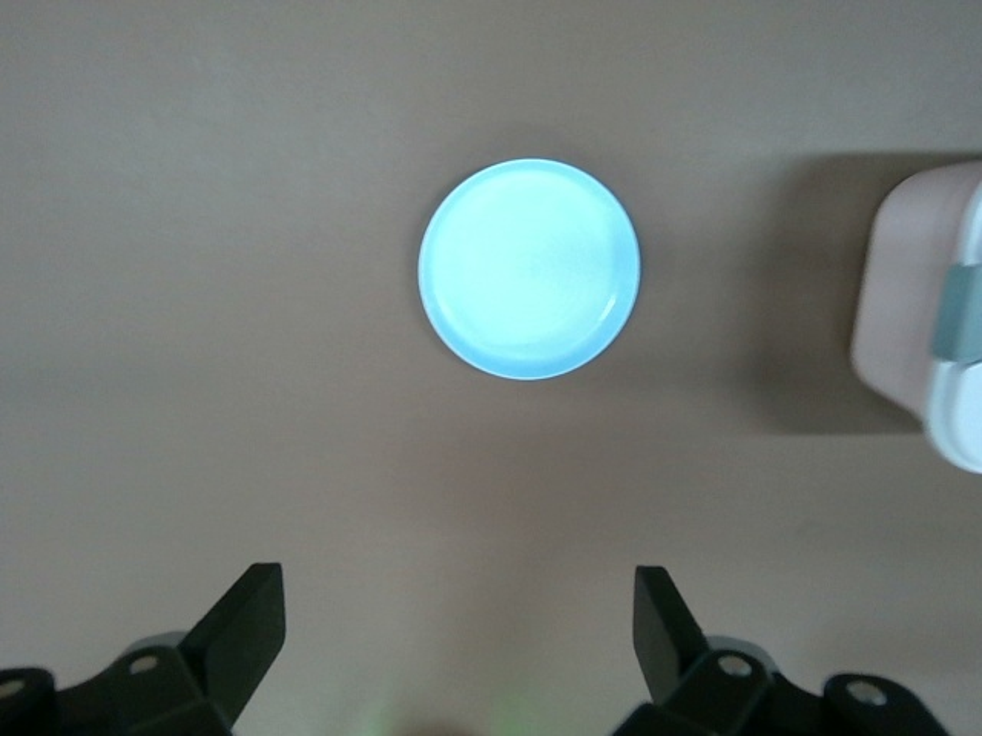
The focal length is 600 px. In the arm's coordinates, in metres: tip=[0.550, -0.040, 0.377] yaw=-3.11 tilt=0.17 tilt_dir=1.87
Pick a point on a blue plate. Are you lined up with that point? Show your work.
Blue plate: pixel (530, 261)
Where the gripper would land: (464, 339)
Error right in the picture: about 0.058 m
Error up in the picture: about 0.067 m
Picture right, in the arm's axes = (cos(yaw), sin(yaw)) = (cos(-3.11), sin(-3.11)) = (-1.000, -0.032)
Picture up, in the arm's axes = (-sin(yaw), cos(yaw)) = (0.032, -1.000)
Move = error right * picture right + error up * picture up = 0.058 * (-1.000, -0.032) + 0.067 * (0.032, -1.000) = (-0.056, -0.069) m
New position = tip + move = (0.550, -0.040) + (-0.056, -0.069) = (0.494, -0.109) m
Distance to move = sqrt((-0.056)^2 + (-0.069)^2) = 0.089 m
Lined up (within 0.02 m)? 0.089 >= 0.02, so no
